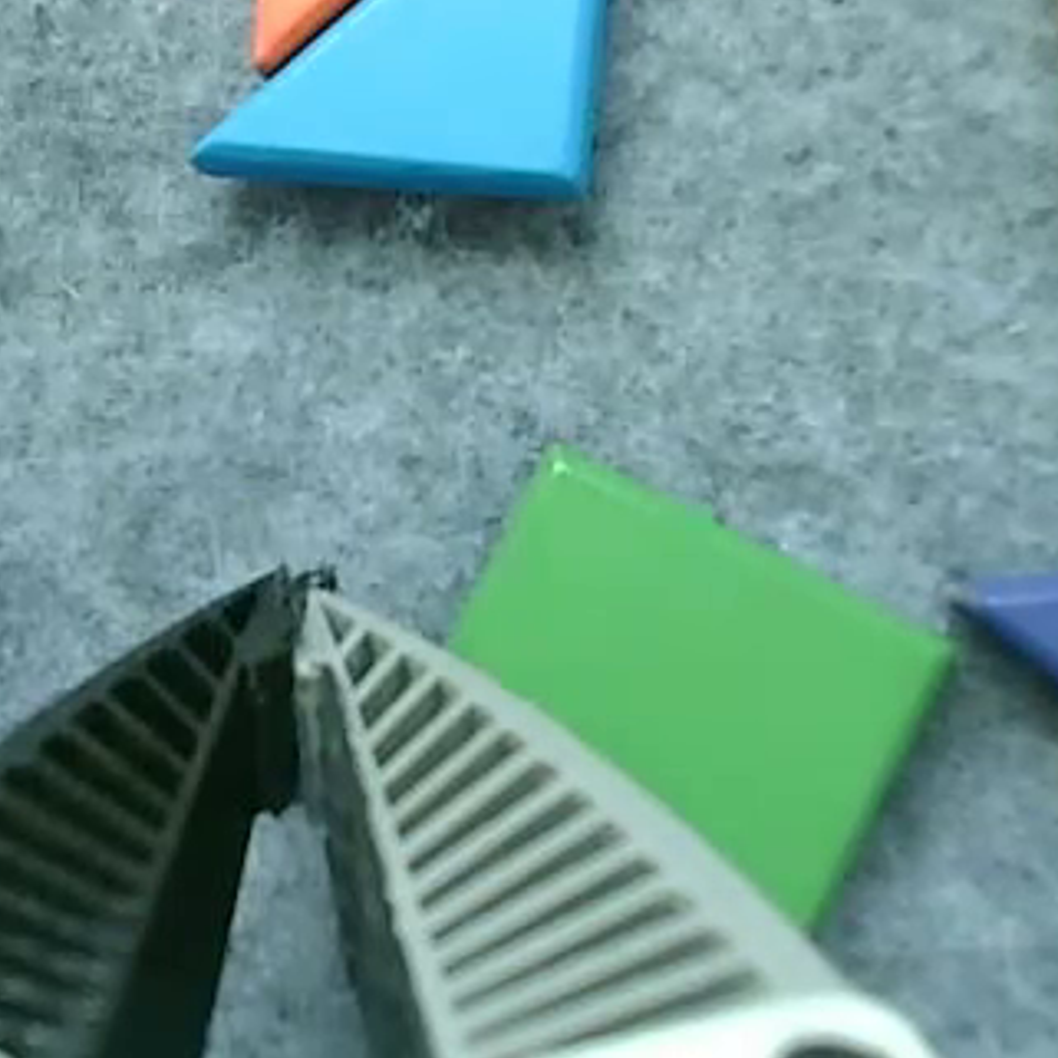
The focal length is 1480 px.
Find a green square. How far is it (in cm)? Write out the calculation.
Pixel: (763, 697)
Edges: (483, 578), (884, 786)
Size in the image = sqrt((884 - 483)^2 + (786 - 578)^2) = 452 px
Physical size ≈ 3.5 cm
Depth = focal length * physical size / size in the image = 1480 * 3.5 / 452 = 11.5 cm
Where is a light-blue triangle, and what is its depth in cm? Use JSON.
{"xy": [456, 84], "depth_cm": 12.5}
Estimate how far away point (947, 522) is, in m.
0.125
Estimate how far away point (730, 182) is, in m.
0.129
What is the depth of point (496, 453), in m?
0.131
